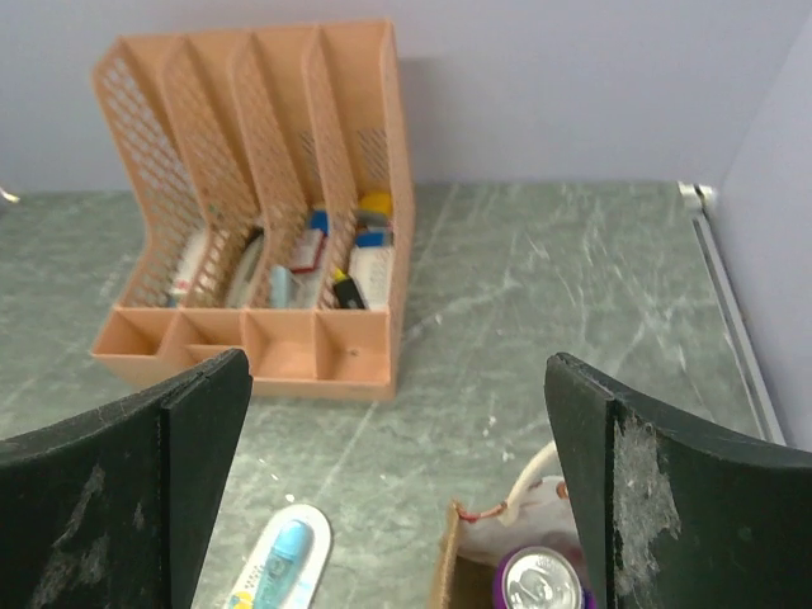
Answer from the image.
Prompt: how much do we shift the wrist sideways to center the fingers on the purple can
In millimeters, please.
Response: right 89

